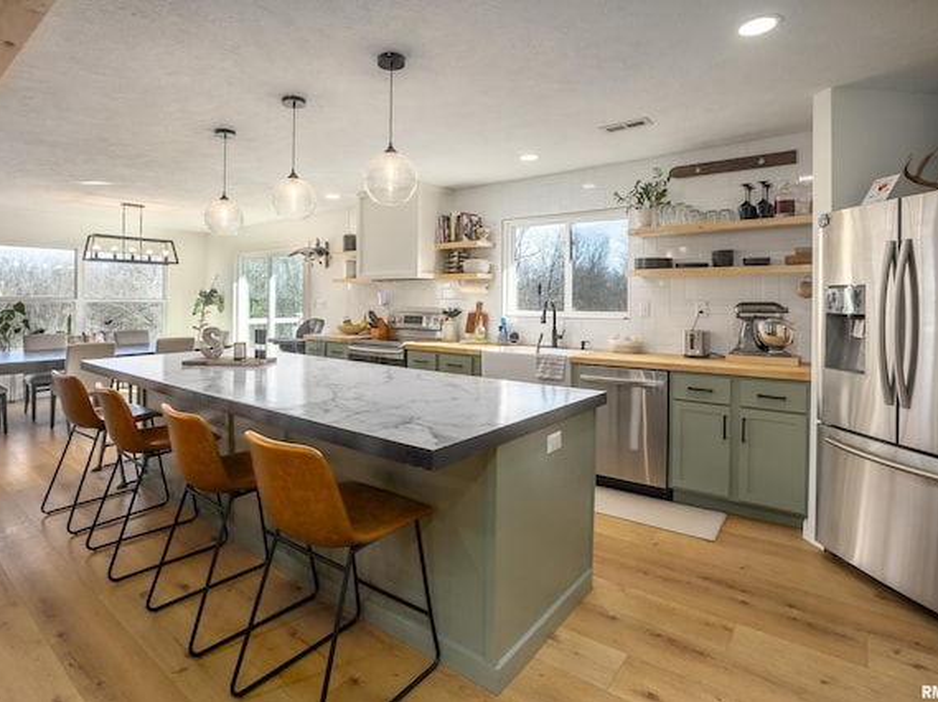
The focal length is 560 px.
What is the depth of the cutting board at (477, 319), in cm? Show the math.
Edges: (481, 301), (467, 334)
Real span ≈ 33.9 cm
Apparent span = √((481 - 467)² + (334 - 301)²) = 36 px
Depth = focal length × real span / apparent span = 560 × 33.9 / 36 = 527.3 cm
